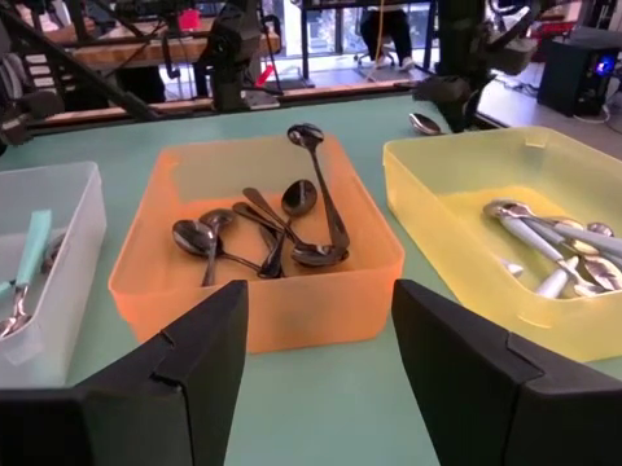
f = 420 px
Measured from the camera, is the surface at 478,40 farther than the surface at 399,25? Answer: No
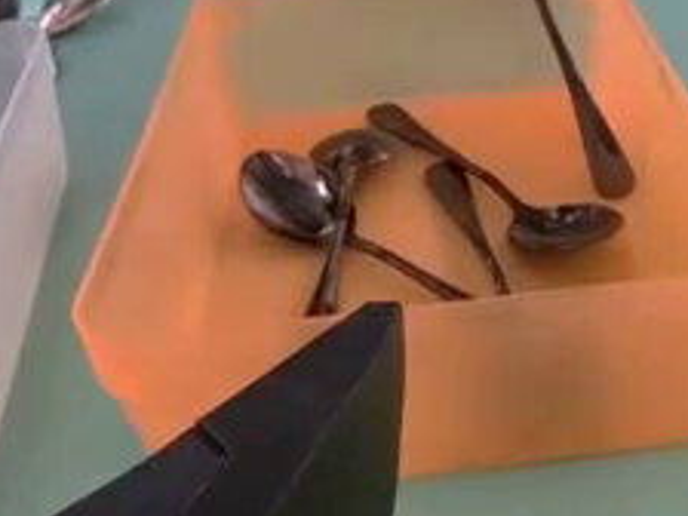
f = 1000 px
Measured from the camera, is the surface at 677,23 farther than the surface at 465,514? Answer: Yes
